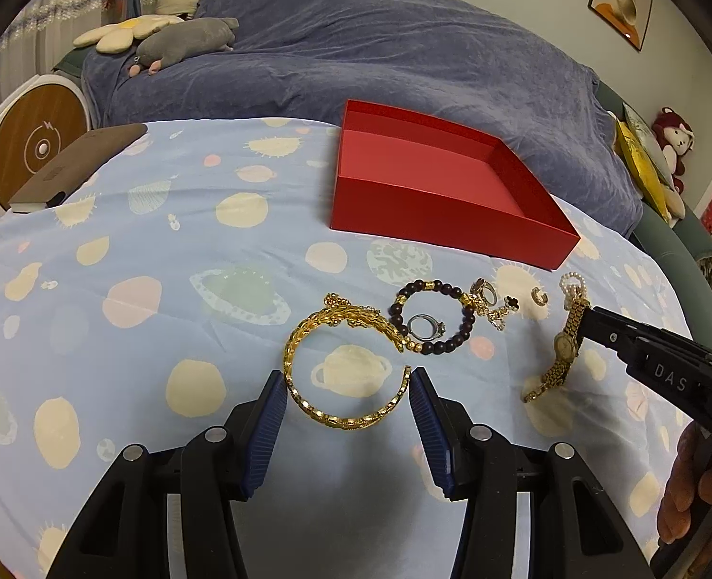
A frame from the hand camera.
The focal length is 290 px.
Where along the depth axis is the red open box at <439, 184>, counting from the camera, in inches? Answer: 12.7 in
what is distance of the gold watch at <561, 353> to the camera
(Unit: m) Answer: 0.166 m
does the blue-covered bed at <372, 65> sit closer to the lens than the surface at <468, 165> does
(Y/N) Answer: N
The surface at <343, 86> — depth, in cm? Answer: 67.3 cm
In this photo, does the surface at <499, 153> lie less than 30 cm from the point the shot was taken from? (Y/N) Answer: N
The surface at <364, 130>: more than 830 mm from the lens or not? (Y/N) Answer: N
